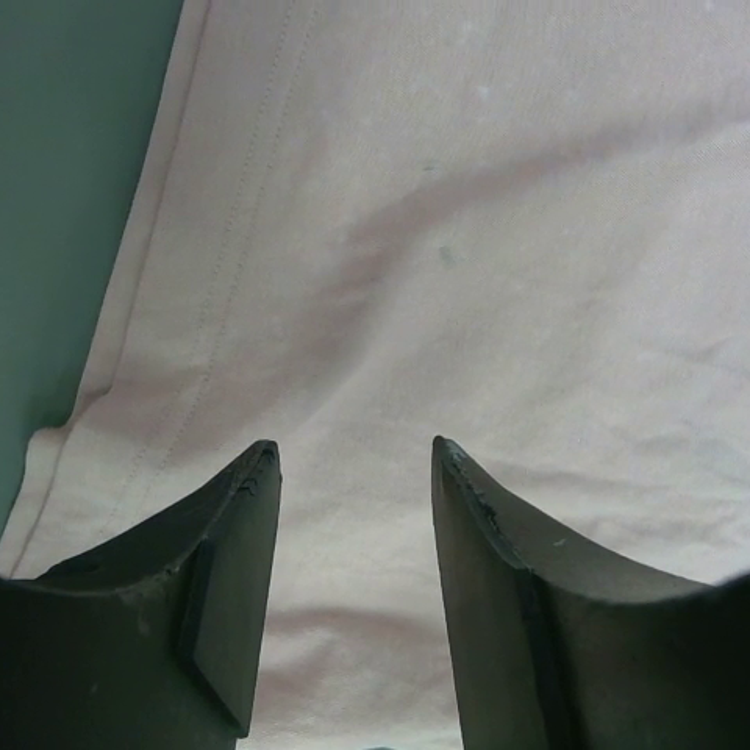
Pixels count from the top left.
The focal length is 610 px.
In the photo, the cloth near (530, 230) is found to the right of the gripper.
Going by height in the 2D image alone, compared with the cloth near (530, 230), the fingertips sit lower.
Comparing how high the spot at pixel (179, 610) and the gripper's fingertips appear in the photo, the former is lower.
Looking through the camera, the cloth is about 19.7 centimeters away.
